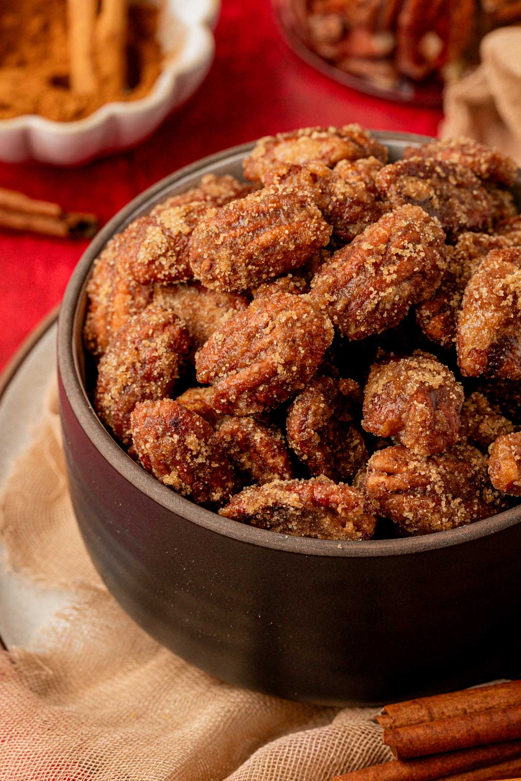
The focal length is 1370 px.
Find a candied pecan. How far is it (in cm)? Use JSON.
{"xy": [305, 509], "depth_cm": 28.7}
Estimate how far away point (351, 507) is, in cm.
28.4
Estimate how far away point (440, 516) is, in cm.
29.3
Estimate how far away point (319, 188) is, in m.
0.313
